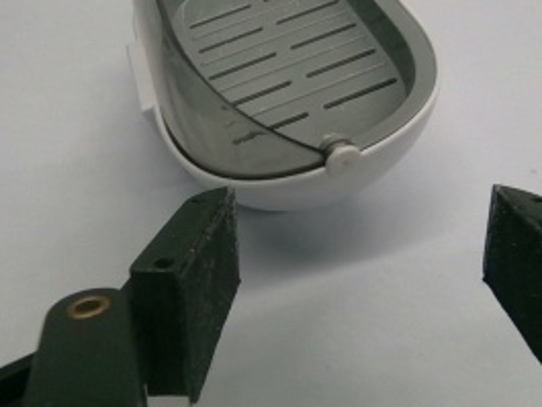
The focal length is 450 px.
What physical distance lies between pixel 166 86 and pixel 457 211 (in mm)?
112

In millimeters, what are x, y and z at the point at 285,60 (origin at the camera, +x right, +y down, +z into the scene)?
(5, -51, 157)

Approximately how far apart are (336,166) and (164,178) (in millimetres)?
77

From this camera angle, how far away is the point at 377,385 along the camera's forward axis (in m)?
0.12

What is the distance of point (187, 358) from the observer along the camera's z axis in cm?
7.0

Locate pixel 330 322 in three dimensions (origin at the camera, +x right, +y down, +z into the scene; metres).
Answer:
(0.018, 0.036, 0.136)

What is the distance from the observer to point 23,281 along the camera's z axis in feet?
0.47

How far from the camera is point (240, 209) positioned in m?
0.16

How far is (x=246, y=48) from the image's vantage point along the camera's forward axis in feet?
0.54

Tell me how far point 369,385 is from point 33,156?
14.3 centimetres

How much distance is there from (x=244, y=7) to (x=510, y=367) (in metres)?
0.16

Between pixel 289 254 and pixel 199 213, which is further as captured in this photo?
pixel 289 254

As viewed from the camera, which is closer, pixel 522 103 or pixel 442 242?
pixel 442 242

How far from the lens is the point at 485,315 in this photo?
5.39 inches

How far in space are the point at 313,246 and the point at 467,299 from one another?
0.176 ft

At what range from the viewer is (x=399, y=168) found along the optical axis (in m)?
0.17

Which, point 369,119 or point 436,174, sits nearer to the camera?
point 369,119

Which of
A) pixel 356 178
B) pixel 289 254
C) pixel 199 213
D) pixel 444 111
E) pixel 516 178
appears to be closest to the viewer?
pixel 199 213

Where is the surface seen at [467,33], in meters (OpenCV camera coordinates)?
(0.108, -0.094, 0.233)

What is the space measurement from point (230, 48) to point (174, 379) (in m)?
0.13

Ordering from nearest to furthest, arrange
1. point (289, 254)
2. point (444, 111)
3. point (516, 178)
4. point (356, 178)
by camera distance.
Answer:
point (356, 178) → point (289, 254) → point (516, 178) → point (444, 111)

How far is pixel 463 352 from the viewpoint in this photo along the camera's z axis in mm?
130

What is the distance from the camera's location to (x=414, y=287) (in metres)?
0.14
